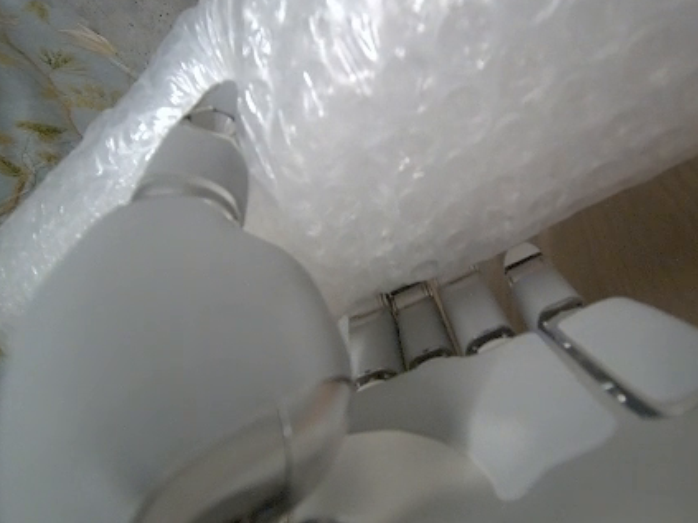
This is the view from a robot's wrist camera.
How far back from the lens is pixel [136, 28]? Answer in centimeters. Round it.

88 cm

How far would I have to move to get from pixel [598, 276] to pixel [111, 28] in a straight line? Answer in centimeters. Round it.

108 cm

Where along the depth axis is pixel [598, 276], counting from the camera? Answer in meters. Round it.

0.24 m

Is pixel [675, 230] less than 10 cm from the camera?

nope

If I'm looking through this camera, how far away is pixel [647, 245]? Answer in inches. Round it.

9 in

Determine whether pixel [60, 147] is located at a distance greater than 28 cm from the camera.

yep

